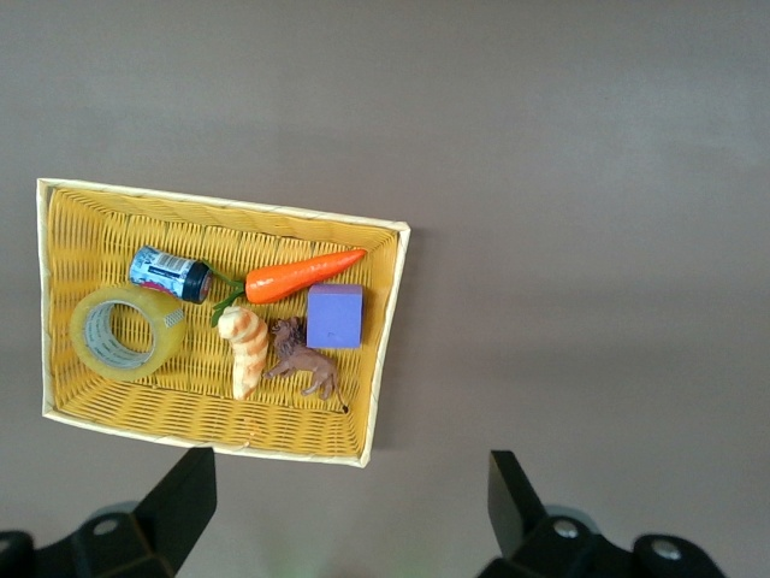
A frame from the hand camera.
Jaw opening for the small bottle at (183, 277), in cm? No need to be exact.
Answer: 4 centimetres
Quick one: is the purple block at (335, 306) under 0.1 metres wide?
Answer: yep
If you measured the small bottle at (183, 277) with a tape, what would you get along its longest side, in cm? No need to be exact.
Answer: 9 centimetres
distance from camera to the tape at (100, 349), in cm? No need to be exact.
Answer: 54 centimetres
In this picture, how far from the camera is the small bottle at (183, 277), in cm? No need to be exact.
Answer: 52 centimetres
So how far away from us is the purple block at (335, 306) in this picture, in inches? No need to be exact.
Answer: 20 inches
